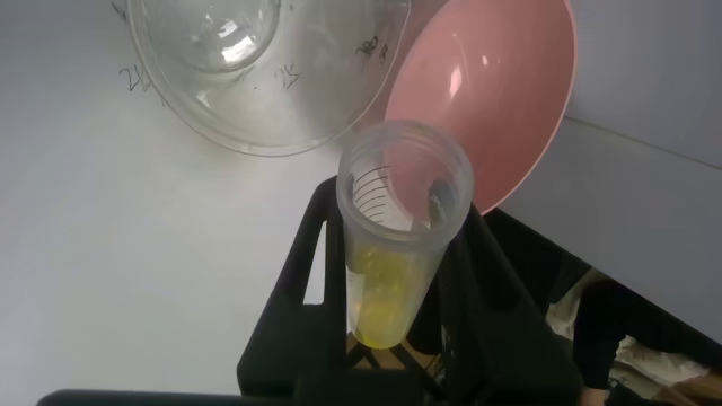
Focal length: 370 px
camera to the spot at pixel (161, 291) distance pls
Answer in inches. Answer in JSON. -> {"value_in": 9.6}
Give the depth of the spot at pixel (513, 325) relative to the camera. Answer in inches. Answer in JSON. -> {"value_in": 2.9}
Give me the range from the camera to the spot at pixel (607, 265). Answer in inches. Answer in JSON. -> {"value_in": 23.2}
Tell me how much more distant the spot at pixel (556, 125) is than the spot at pixel (34, 29). Answer in inches. Answer in JSON. -> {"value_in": 4.0}
Estimate the real-world distance between the spot at pixel (161, 291) and the spot at pixel (34, 29). Answer in inches. Answer in JSON. -> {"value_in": 6.3}
Can you tell if the spot at pixel (681, 306) is more than 30 inches away from the camera? Answer in JSON. -> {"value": false}
